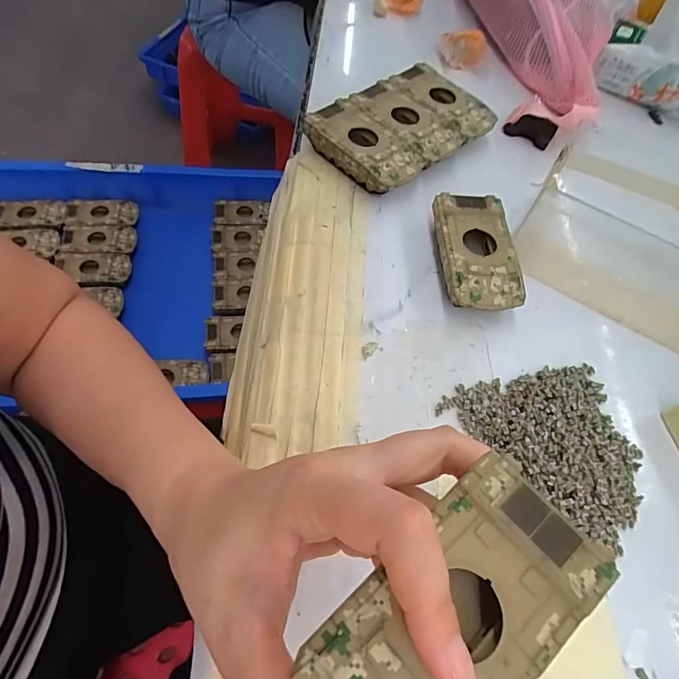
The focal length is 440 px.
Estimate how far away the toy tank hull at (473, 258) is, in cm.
31.6
